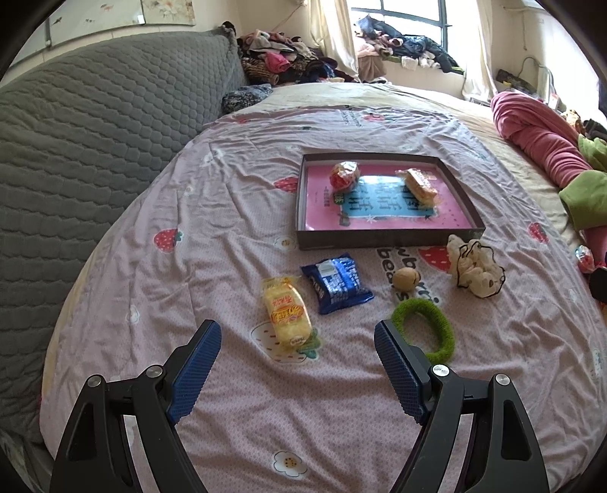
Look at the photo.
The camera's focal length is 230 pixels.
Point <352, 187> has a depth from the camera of thirty-eight centimetres.
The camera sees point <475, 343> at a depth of twenty centimetres.
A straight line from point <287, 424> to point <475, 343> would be twenty-two centimetres long.
